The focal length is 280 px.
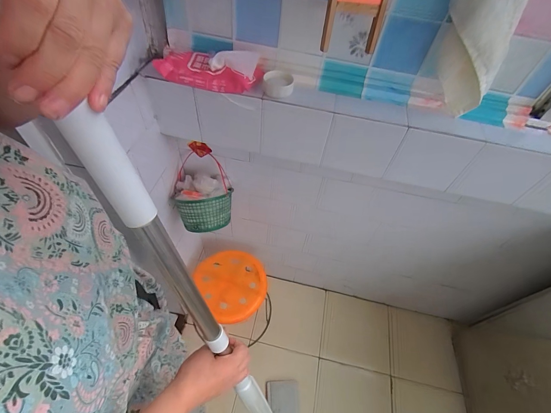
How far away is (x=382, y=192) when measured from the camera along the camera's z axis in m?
0.786

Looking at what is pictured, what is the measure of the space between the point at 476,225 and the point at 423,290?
0.466 m

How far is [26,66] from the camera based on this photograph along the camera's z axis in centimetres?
15.4

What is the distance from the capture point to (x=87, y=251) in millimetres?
277

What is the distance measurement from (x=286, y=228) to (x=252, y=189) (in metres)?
0.212

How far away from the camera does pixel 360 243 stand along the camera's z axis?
99.6 cm

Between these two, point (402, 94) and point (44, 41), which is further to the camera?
point (402, 94)

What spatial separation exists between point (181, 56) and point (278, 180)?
40.8 centimetres

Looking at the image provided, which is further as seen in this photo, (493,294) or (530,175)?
(493,294)

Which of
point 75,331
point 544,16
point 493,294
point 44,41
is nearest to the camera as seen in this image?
point 44,41

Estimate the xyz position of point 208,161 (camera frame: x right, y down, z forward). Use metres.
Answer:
(-0.204, -0.136, 0.848)

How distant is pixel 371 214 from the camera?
87.1 cm

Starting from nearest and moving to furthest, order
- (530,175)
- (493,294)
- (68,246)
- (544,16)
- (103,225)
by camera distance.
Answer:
(68,246) < (103,225) < (544,16) < (530,175) < (493,294)

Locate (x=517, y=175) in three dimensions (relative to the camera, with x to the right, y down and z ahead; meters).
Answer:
(0.506, -0.064, 0.586)

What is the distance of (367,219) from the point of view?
893 millimetres

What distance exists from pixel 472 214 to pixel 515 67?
0.381 m

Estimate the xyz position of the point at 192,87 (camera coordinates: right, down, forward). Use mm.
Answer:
(-171, -245, 578)

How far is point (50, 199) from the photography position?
0.823 ft

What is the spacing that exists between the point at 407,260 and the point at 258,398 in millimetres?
707

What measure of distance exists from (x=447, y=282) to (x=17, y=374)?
122.6 cm

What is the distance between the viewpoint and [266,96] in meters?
0.562

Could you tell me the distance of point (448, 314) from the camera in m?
1.226

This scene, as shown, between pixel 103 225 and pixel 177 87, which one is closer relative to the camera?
pixel 103 225
